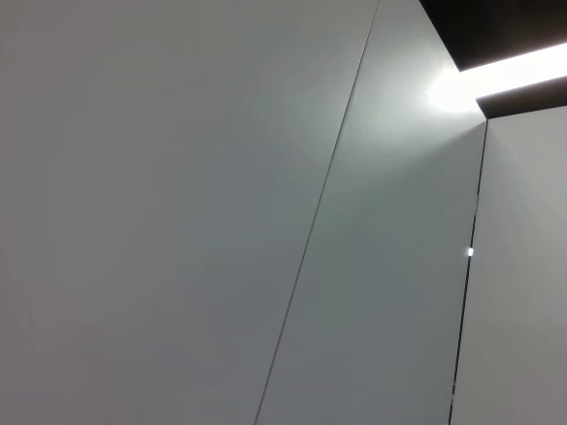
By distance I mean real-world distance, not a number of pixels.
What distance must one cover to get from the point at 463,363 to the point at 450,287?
110mm

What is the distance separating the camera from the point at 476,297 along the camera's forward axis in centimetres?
91.6

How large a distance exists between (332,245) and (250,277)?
0.14m

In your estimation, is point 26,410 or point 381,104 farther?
point 381,104

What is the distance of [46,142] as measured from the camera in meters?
0.41

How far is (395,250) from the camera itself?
2.555 feet

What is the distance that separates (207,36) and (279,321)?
0.918 ft

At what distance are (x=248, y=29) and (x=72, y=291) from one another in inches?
12.54

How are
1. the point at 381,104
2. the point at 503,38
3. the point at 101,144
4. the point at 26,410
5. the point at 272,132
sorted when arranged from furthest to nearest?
the point at 503,38 > the point at 381,104 > the point at 272,132 > the point at 101,144 > the point at 26,410

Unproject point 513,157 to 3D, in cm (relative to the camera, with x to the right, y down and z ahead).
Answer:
(39.4, -9.5, 102.4)

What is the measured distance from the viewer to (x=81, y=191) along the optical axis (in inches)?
16.85

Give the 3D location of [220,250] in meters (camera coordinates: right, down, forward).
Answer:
(-0.056, 0.034, 0.528)

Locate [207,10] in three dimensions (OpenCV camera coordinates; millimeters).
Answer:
(-71, -189, 551)

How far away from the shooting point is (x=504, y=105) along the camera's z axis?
2551mm

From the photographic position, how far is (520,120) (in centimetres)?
106.0

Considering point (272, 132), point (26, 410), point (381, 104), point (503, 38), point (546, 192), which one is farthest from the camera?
point (503, 38)

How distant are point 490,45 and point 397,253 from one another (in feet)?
6.06

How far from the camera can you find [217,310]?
0.52 m

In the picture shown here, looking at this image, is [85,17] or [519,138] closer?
[85,17]

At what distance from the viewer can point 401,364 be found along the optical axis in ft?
2.47

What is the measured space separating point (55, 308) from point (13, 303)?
1.14 inches

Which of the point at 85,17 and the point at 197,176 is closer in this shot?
the point at 85,17

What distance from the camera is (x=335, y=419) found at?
63.1 centimetres
